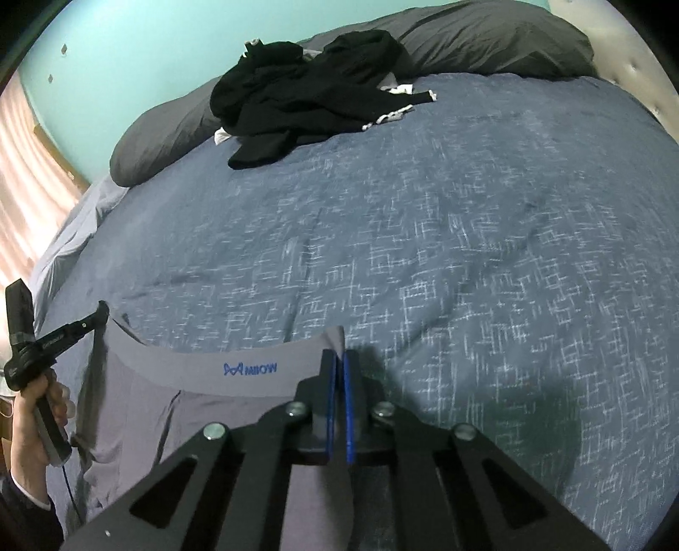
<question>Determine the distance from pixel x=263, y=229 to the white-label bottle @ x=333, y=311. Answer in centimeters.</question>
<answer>white-label bottle not found</answer>
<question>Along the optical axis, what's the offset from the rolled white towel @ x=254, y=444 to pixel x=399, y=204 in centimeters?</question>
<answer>not in view</answer>
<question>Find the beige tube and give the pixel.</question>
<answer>not visible</answer>
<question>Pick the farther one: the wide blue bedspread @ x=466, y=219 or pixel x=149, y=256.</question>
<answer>pixel x=149, y=256</answer>
